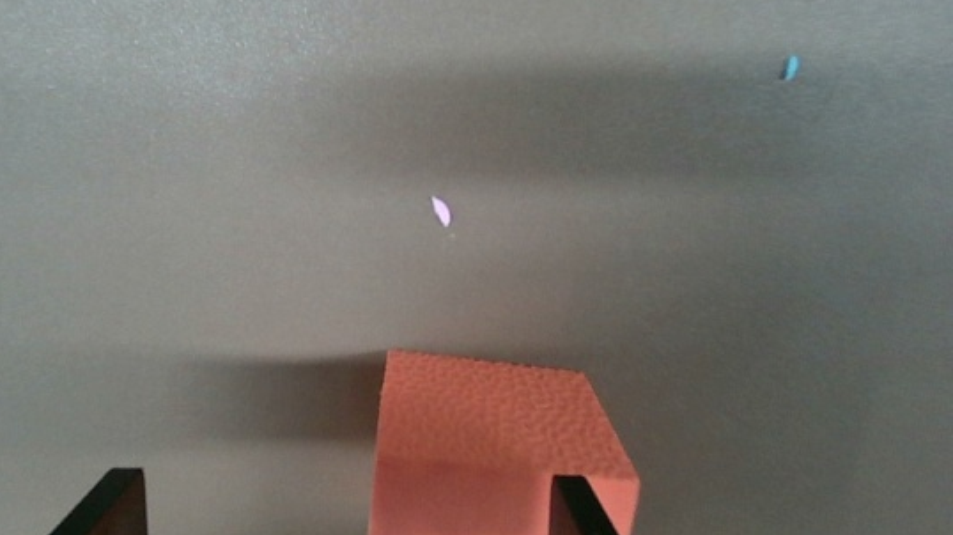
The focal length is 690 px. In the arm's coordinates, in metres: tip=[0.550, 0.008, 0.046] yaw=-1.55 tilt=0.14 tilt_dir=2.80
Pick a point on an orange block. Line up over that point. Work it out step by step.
Orange block: pixel (493, 496)
Going straight down, the gripper lands at: (367, 410)
Offset right in the picture ~ 0.033 m
Offset up in the picture ~ 0.007 m (measured in the arm's xy plane; from this camera angle, the point appears below the landing spot)
Picture right, in the arm's axes = (cos(yaw), sin(yaw)) = (cos(-1.55), sin(-1.55)) = (0.021, -1.000)
Picture up, in the arm's axes = (-sin(yaw), cos(yaw)) = (1.000, 0.021)
Move = offset right * picture right + offset up * picture up = 0.033 * (0.021, -1.000) + 0.007 * (1.000, 0.021) = (0.008, -0.033) m
Target = tip + move = (0.550, 0.008) + (0.008, -0.033) = (0.558, -0.025) m
Distance to move = sqrt(0.008**2 + (-0.033)**2) = 0.034 m
Lined up already (within 0.02 m)? 0.034 >= 0.02, so no
